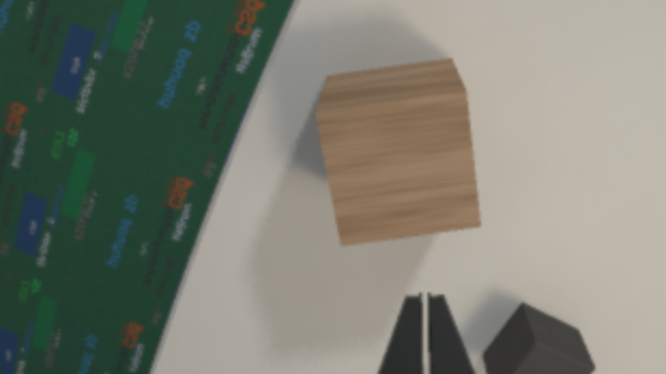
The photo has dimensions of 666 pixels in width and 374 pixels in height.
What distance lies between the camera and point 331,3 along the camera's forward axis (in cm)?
24.4

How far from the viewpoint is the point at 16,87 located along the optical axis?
3.235 ft

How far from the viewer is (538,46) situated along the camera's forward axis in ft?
0.80

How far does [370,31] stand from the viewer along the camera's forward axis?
0.25 m

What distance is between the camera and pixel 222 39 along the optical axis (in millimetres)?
943

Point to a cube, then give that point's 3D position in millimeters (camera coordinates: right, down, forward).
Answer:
(398, 151), at (20, -11, 216)

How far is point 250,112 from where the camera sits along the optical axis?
262 millimetres

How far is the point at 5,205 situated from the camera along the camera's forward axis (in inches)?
41.83

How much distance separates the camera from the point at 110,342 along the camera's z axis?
1.15 m
